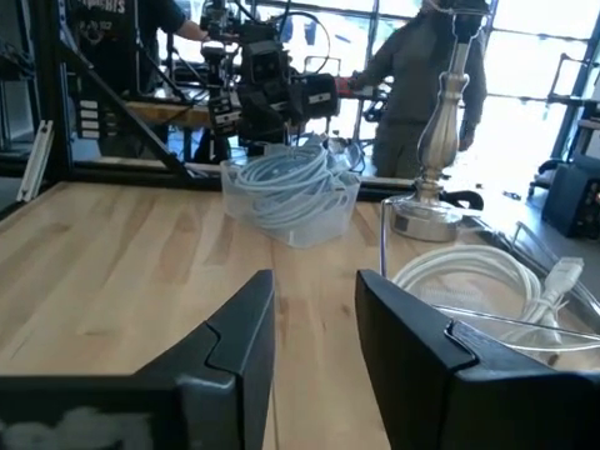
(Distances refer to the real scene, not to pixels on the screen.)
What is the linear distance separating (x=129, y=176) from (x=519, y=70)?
14.959 ft

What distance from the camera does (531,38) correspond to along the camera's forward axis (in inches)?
160.51

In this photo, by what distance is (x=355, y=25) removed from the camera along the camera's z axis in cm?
417.1

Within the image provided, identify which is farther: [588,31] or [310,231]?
[588,31]

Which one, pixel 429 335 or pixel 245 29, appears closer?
pixel 429 335

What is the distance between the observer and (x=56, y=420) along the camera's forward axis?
0.107 feet

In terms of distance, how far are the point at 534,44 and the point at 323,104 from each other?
4.490 m

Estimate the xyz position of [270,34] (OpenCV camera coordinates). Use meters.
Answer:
(-0.043, -0.274, 0.581)

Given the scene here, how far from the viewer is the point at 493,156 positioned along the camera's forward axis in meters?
4.569

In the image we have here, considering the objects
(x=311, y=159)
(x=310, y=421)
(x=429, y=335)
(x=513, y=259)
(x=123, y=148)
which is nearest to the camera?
(x=429, y=335)

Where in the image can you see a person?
(413, 75)

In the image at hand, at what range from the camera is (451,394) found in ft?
0.197

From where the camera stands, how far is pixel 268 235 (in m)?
0.594

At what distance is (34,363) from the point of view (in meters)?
0.314

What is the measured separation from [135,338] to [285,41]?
446 millimetres

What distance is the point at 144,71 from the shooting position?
1785 millimetres

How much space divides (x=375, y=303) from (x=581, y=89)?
502.2 centimetres

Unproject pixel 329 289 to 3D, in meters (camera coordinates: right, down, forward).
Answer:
(0.033, 0.075, 0.475)
